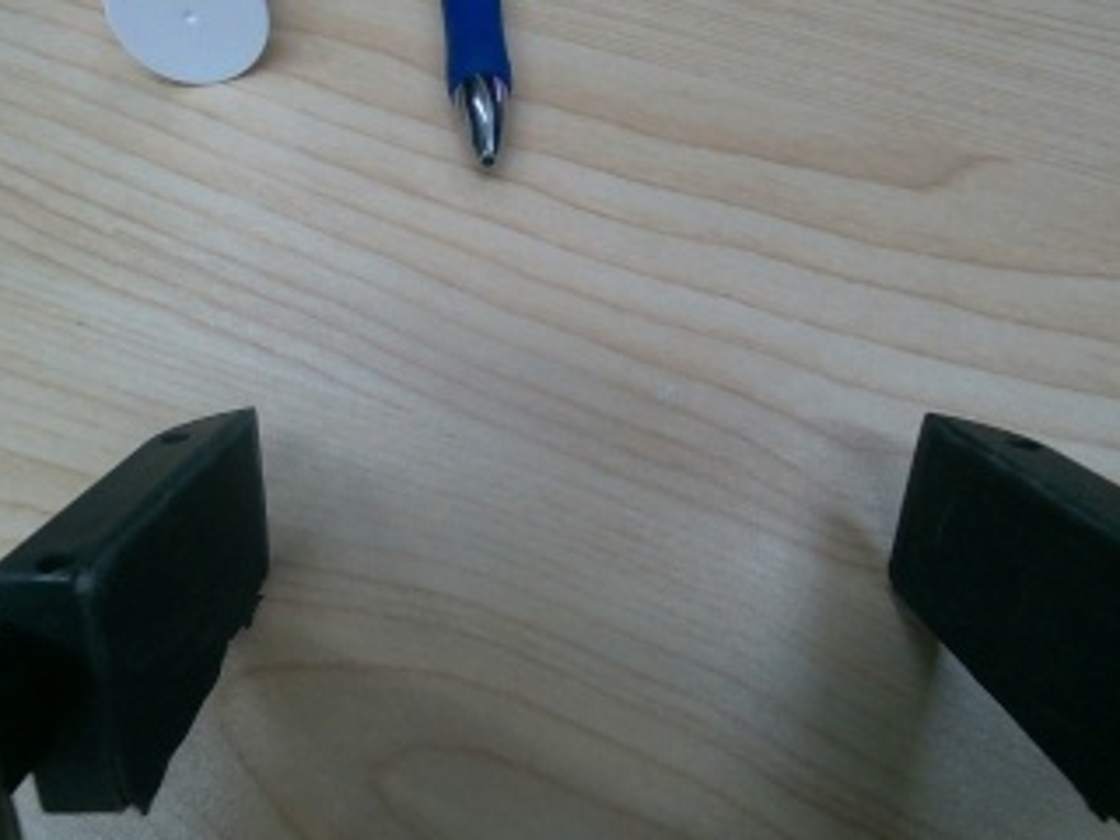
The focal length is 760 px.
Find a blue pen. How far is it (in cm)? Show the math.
Position in the image: (481, 78)
Edge pixels: (449, 85), (508, 80)
Apparent size = sqrt((508 - 449)**2 + (85 - 80)**2) = 59 px
Real size ~ 1.0 cm
Distance = focal length * real size / apparent size = 760 * 1.0 / 59 = 12.9 cm
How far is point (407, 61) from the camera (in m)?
0.146
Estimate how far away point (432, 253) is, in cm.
12.4
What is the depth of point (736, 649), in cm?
9.8
